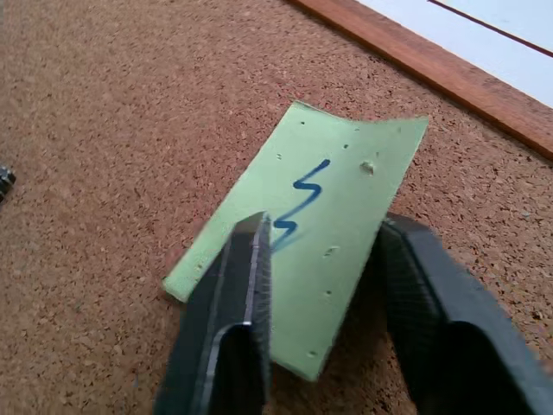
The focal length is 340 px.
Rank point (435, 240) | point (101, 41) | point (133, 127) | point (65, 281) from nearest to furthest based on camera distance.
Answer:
point (435, 240), point (65, 281), point (133, 127), point (101, 41)

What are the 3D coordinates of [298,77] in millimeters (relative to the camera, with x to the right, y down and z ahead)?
(11, -52, 136)

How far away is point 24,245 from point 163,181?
0.049 m

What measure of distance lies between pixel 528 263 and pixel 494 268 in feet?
0.033

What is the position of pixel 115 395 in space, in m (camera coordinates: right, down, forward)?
(-0.041, 0.050, 0.089)

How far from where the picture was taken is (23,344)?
0.316 feet

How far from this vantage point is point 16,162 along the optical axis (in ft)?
0.414

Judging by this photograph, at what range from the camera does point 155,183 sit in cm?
11.8

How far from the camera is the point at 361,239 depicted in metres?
0.091

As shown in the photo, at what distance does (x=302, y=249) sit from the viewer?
3.70 inches

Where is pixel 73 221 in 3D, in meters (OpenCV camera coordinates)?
(-0.067, 0.005, 0.113)

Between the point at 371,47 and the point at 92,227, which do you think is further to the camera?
the point at 371,47

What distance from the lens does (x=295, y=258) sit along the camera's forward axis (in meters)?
0.093

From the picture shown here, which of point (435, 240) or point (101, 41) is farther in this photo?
point (101, 41)

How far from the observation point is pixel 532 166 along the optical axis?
11.1cm

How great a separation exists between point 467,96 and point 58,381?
0.524 feet

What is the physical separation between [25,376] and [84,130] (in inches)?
3.36

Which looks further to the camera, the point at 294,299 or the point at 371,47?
the point at 371,47

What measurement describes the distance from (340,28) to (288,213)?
93 mm

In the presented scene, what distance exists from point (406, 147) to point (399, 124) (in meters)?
0.013

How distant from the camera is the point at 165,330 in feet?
0.313

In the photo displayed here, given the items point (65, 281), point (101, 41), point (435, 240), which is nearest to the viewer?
point (435, 240)

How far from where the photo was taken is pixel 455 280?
6.4cm
